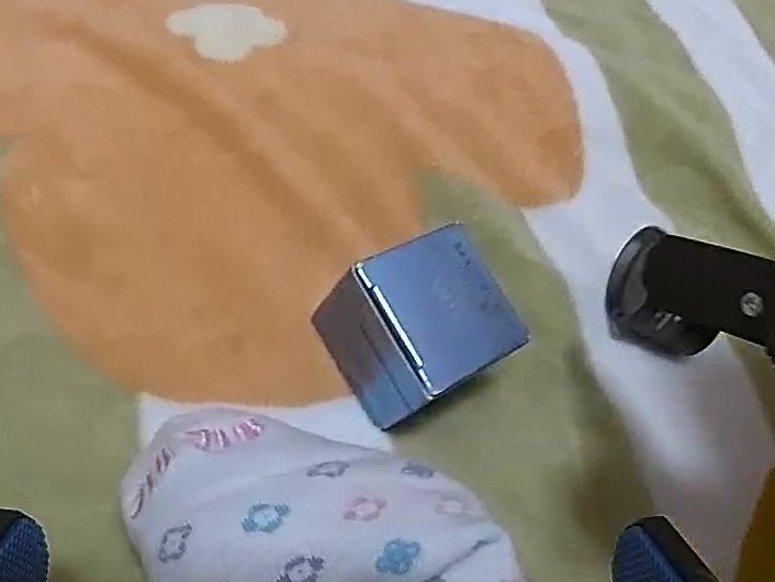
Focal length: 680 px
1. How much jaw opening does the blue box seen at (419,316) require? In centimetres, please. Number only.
4.7
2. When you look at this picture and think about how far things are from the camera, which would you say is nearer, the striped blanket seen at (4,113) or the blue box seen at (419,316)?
blue box
